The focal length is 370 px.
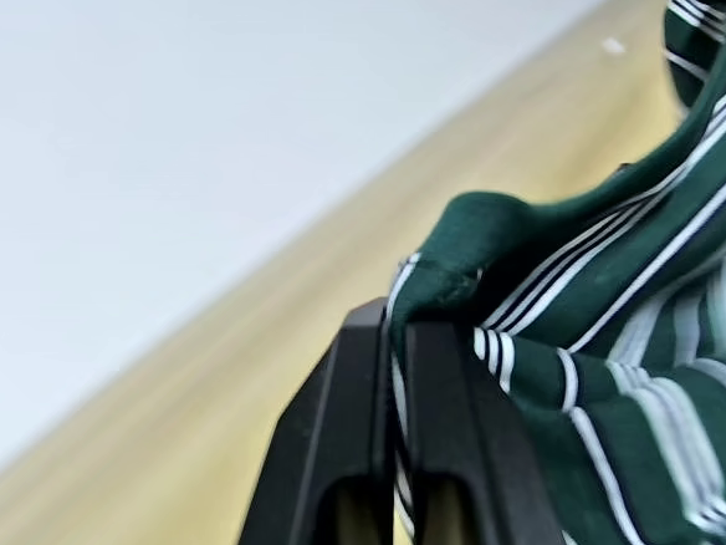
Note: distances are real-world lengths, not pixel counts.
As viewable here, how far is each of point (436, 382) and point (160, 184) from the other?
24.42 inches

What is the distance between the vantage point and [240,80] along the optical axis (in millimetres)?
619

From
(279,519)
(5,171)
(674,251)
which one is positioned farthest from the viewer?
(5,171)

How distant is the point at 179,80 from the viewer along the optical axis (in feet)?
1.870

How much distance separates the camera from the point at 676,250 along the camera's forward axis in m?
0.127

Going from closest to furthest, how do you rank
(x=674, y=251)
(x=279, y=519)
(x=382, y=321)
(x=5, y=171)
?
(x=279, y=519)
(x=382, y=321)
(x=674, y=251)
(x=5, y=171)

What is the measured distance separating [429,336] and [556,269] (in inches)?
2.13

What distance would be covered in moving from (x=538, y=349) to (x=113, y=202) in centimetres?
61.0

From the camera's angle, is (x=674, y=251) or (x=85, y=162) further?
(x=85, y=162)

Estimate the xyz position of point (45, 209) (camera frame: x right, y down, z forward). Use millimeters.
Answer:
(-417, -82, 507)

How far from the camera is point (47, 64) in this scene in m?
0.485

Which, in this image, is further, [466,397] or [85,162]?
[85,162]

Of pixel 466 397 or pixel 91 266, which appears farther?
pixel 91 266

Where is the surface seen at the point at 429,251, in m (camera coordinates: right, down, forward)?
(0.014, -0.004, 0.079)

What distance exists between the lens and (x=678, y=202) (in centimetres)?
12.9

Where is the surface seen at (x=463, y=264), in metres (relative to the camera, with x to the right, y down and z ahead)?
(0.020, -0.002, 0.076)

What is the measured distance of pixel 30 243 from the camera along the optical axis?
0.499 metres

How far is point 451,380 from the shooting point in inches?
2.46

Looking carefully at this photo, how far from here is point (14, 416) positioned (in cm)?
49.0

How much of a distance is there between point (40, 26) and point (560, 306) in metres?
0.658

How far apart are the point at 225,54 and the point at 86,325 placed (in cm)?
45.3

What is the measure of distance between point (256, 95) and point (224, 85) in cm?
5.1

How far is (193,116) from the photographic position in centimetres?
58.8
